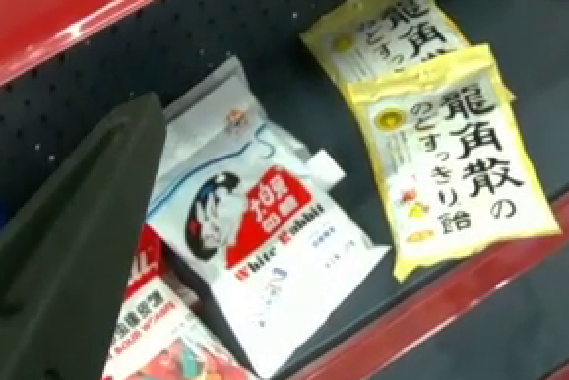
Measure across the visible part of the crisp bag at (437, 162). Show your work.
Real size ≈ 12.3 cm
Edges: (377, 180), (521, 138)
Size in pixels = √((521 - 377)² + (180 - 138)²) = 150 px
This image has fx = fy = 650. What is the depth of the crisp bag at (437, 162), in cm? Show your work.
Distance = focal length · real size / size in pixels = 650 · 12.3 / 150 = 53.3 cm
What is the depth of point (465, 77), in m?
0.578
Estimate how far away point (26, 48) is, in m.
0.170
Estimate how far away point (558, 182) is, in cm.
53.5
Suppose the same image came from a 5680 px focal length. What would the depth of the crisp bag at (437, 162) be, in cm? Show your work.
Distance = focal length · real size / size in pixels = 5680 · 12.3 / 150 = 465.8 cm
